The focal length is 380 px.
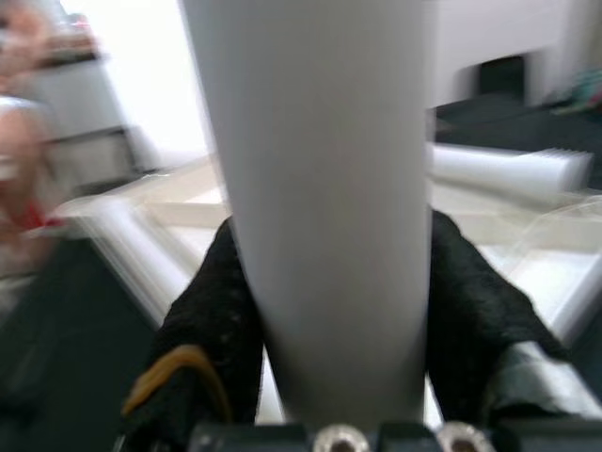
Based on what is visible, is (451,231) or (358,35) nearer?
(358,35)

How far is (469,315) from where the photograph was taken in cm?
5.8

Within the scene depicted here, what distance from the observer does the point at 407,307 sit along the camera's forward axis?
6.1cm

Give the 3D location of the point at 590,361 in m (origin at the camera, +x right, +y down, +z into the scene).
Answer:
(0.167, 0.079, 0.220)

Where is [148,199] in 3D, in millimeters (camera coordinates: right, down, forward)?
(-206, -33, 508)

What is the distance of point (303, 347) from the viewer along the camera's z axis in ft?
0.21

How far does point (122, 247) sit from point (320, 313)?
41.6 cm

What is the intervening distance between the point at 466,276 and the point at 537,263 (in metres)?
0.28

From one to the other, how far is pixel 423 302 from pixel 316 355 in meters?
0.02

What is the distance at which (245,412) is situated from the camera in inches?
2.43

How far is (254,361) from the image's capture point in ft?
0.21

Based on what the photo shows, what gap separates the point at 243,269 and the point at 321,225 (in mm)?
20

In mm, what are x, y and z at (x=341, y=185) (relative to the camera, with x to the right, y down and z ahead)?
(6, -5, 53)

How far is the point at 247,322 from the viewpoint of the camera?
63mm

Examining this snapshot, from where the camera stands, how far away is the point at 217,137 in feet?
0.19

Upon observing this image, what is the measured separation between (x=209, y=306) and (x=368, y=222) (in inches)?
1.11

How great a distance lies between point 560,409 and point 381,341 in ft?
0.10

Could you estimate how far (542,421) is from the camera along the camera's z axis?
5.8cm

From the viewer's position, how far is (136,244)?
412 millimetres
